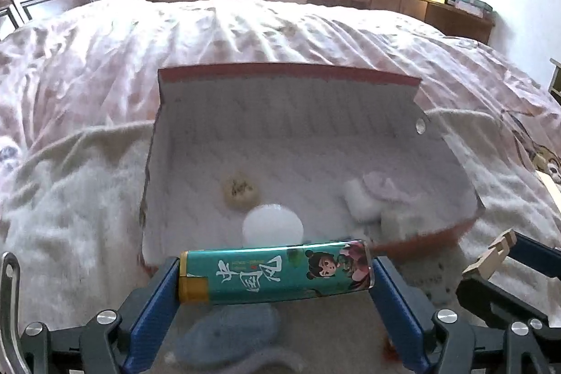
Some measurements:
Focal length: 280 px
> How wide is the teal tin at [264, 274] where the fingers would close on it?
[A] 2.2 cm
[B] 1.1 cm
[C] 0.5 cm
[A] 2.2 cm
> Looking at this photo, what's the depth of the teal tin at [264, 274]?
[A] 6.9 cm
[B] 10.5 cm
[B] 10.5 cm
